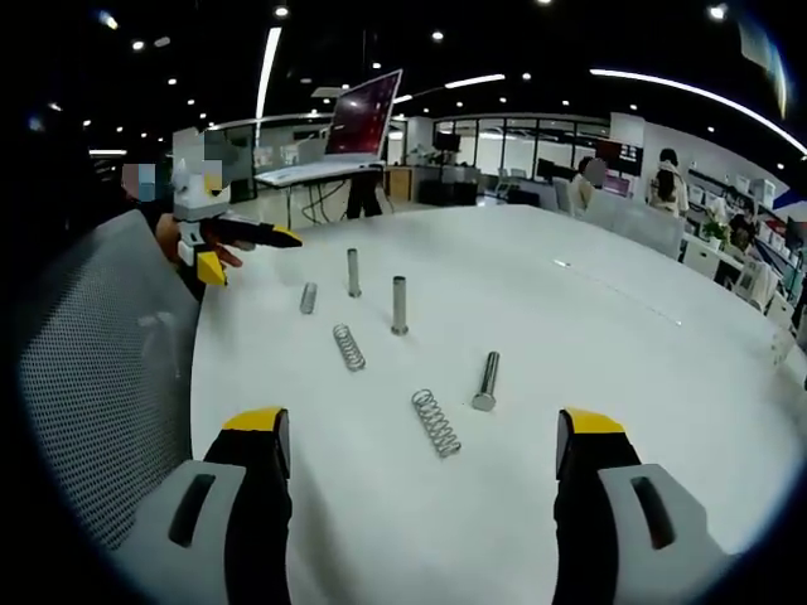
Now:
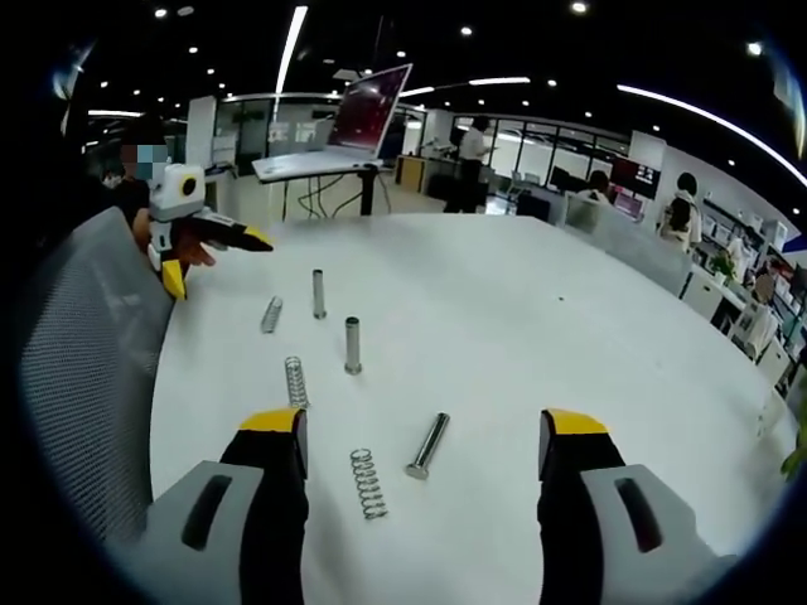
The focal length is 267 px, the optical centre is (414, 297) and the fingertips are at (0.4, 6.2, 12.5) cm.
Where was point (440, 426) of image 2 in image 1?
[494, 361]
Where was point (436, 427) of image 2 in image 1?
[491, 362]
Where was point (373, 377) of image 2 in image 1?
[420, 334]
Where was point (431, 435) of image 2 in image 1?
[489, 369]
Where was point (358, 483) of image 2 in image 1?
[426, 421]
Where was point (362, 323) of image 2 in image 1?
[407, 282]
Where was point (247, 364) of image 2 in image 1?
[293, 341]
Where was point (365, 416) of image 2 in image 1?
[419, 365]
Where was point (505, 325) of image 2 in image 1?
[525, 288]
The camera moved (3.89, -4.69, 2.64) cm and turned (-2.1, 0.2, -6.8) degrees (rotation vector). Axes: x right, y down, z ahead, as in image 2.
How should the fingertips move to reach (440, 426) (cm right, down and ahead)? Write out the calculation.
Match in image 1: (494, 361)
Lens distortion: too large to triangulate
Estimated depth ≈ 19.5 cm
Right of the camera ≈ 2.1 cm
Down from the camera ≈ 10.3 cm
Offset = (right, down, depth) - fingertips = (2.1, 10.3, 19.5) - (0.4, 6.2, 12.5) = (1.7, 4.1, 7.0) cm
Between the fingers? no
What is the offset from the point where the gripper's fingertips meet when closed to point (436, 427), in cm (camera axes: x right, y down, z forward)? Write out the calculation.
Match in image 1: (491, 362)
Lens distortion: too large to triangulate
Estimated depth ≈ 19.4 cm
Right of the camera ≈ 1.8 cm
Down from the camera ≈ 10.3 cm
Offset = (right, down, depth) - fingertips = (1.8, 10.3, 19.4) - (0.4, 6.2, 12.5) = (1.4, 4.1, 6.9) cm
Between the fingers? no
